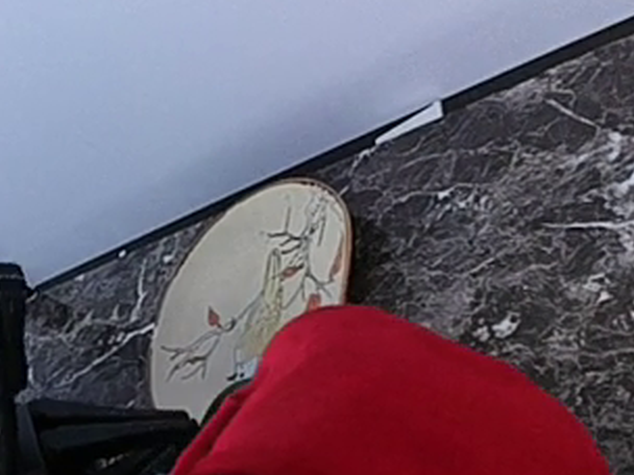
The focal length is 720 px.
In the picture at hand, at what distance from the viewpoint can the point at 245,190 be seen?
65.2 centimetres

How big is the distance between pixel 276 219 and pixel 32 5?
246mm

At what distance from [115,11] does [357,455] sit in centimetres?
45.7

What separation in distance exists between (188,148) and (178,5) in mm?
159

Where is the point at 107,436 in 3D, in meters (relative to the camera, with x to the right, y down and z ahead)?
(-0.093, 0.090, 0.304)

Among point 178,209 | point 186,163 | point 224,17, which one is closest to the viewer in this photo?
point 224,17

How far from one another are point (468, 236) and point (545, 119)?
0.09 meters

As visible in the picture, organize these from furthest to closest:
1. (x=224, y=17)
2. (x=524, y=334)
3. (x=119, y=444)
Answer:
(x=224, y=17) > (x=524, y=334) > (x=119, y=444)

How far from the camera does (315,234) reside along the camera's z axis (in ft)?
1.64

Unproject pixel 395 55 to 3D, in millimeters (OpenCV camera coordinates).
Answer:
(58, -129, 498)

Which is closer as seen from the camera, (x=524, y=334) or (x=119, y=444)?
(x=119, y=444)

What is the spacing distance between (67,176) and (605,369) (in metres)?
0.53

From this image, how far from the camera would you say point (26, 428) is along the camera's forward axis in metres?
0.29

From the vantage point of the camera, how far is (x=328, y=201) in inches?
19.38

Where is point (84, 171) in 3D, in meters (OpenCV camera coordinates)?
(-0.222, -0.064, 0.659)

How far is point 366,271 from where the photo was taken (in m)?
0.47

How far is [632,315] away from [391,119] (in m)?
0.28

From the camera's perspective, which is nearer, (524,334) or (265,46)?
(524,334)

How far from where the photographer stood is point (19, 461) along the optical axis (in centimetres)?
27.4

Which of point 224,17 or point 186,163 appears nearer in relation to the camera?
point 224,17

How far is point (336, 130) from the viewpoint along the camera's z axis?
22.44 inches

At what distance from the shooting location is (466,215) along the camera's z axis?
1.419 ft

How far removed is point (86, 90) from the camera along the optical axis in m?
0.56
